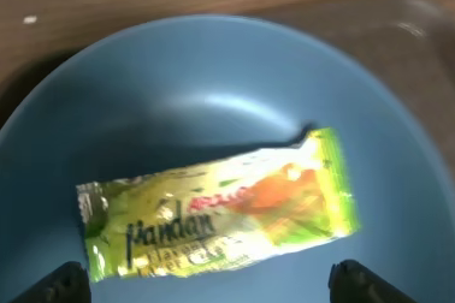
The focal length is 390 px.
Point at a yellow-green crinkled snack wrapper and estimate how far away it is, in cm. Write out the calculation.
Position in the image: (217, 221)
Opposite edges: (86, 243), (347, 182)
Span in the image = sqrt((347 - 86)**2 + (243 - 182)**2) = 268 px
Actual span ~ 12.9 cm
Depth = focal length * actual span / span in the image = 390 * 12.9 / 268 = 18.8 cm
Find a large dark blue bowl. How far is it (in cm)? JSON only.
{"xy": [179, 83], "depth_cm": 19.8}
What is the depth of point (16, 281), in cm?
14.6
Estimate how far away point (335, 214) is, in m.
0.193
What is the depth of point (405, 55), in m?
0.266
